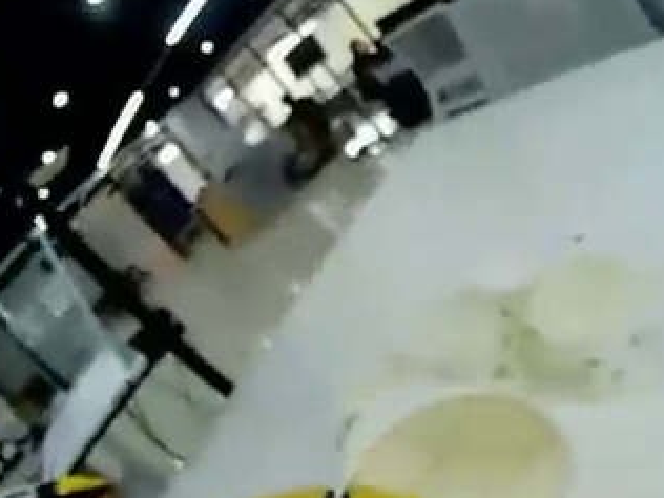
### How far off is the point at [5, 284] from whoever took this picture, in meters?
4.83

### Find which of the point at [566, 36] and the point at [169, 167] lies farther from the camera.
point at [169, 167]

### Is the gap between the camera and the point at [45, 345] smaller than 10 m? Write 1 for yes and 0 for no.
1

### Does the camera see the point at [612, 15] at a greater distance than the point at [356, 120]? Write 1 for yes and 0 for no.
0

